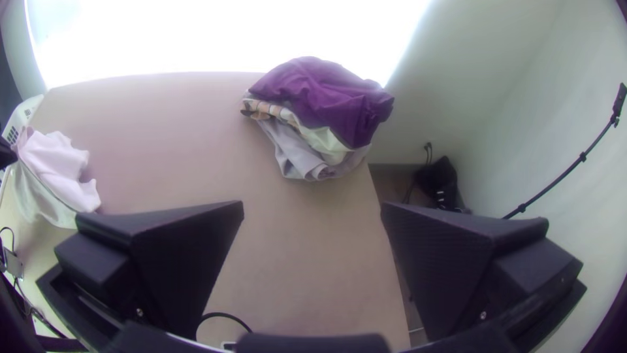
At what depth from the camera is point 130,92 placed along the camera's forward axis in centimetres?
46.5

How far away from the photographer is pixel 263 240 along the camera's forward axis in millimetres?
344

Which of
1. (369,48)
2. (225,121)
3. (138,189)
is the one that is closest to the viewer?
(138,189)

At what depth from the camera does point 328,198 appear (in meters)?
0.421

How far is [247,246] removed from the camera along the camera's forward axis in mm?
332

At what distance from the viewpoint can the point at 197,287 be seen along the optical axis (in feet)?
0.203

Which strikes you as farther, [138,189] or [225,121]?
[225,121]

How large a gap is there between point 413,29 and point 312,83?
612 mm

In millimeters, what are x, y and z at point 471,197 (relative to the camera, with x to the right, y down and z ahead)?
(1172, 356, 1344)

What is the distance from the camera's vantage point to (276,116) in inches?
16.90

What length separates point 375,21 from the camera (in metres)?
0.705

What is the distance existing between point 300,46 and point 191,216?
812 millimetres

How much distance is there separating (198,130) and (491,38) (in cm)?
123.4

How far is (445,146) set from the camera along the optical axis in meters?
1.388

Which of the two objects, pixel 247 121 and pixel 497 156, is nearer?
pixel 247 121

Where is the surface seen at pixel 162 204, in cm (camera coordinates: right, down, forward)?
(-27.5, 9.9, 33.1)

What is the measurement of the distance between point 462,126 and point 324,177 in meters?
1.270

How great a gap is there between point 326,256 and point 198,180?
270 mm

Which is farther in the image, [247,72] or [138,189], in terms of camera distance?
[247,72]

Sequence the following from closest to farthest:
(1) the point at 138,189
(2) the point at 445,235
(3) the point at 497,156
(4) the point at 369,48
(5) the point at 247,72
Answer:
(2) the point at 445,235, (1) the point at 138,189, (5) the point at 247,72, (4) the point at 369,48, (3) the point at 497,156

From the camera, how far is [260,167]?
1.411 ft

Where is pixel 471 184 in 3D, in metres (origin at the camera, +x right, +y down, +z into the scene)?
(1.162, 0.253, 1.355)

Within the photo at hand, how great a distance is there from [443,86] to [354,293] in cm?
103.9
